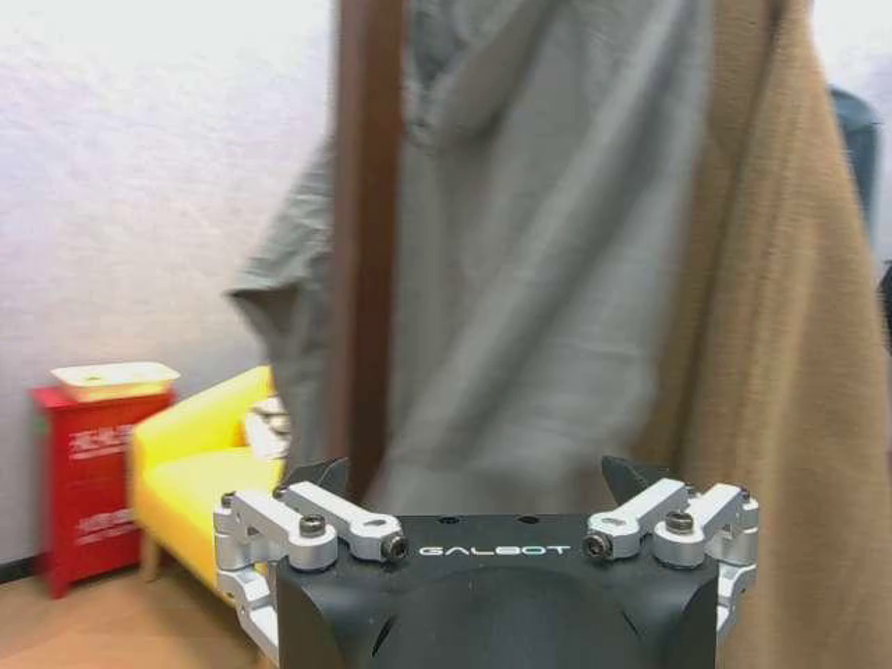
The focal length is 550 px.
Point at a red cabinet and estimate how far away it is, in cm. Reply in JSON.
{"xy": [82, 487], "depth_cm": 159.2}
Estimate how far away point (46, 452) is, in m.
1.55
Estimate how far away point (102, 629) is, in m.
1.47
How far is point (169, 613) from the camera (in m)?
1.53
